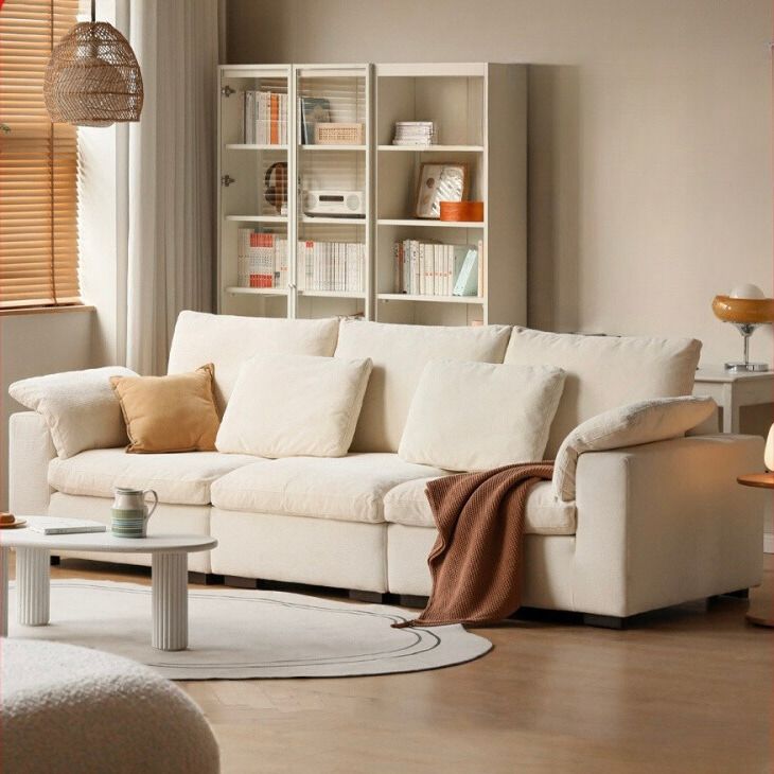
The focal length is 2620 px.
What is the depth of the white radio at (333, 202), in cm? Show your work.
Endpoints: (302, 203), (365, 204)
Real size ≈ 28.5 cm
Size in the image = √((365 − 302)² + (204 − 203)²) = 63 px
Depth = focal length × real size / size in the image = 2620 × 28.5 / 63 = 1185.2 cm
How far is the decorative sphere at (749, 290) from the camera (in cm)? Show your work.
Endpoints: (729, 294), (764, 293)
Real size ≈ 13.7 cm
Size in the image = √((764 − 729)² + (294 − 293)²) = 35 px
Depth = focal length × real size / size in the image = 2620 × 13.7 / 35 = 1025.5 cm
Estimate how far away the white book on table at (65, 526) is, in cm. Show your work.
Endpoints: (25, 525), (106, 527)
Real size ≈ 24.8 cm
Size in the image = √((106 − 25)² + (527 − 525)²) = 81 px
Depth = focal length × real size / size in the image = 2620 × 24.8 / 81 = 802.2 cm
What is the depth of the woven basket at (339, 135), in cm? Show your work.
Endpoints: (314, 133), (363, 133)
Real size ≈ 22.2 cm
Size in the image = 363 − 314 = 49 px
Depth = focal length × real size / size in the image = 2620 × 22.2 / 49 = 1187.0 cm
